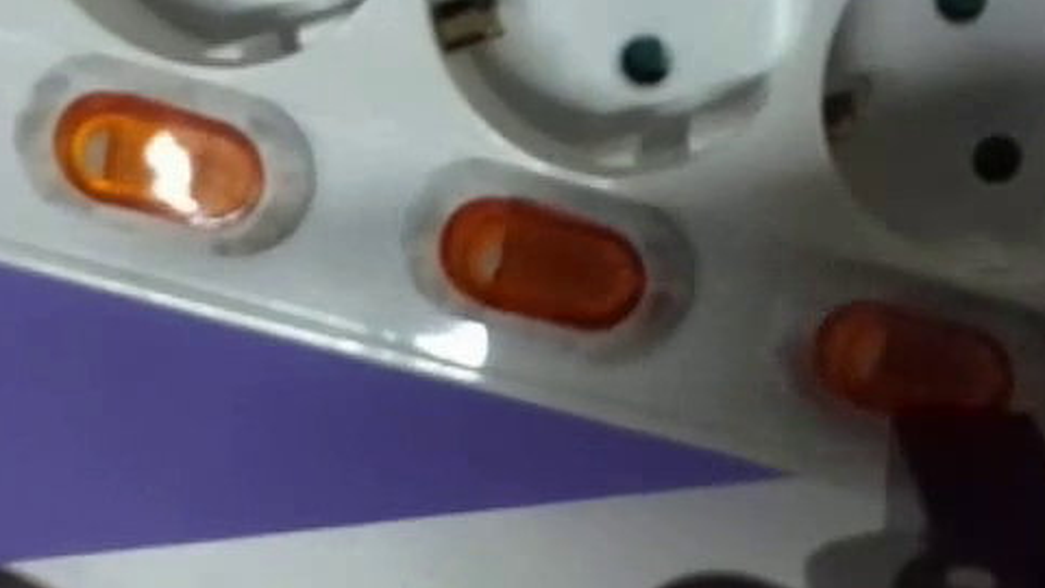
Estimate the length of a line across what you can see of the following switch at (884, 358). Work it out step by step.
Real size ≈ 2.2 cm
Endpoints: (808, 358), (1011, 358)
Apparent size = 1011 - 808 = 203 px
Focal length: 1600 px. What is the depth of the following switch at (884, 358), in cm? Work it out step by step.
Distance from the camera = focal length · real size / apparent size = 1600 · 2.2 / 203 = 17.3 cm
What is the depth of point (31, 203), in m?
0.171
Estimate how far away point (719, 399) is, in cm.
17.6
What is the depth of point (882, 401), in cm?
17.4
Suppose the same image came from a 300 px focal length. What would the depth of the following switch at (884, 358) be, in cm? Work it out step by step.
Distance from the camera = focal length · real size / apparent size = 300 · 2.2 / 203 = 3.3 cm
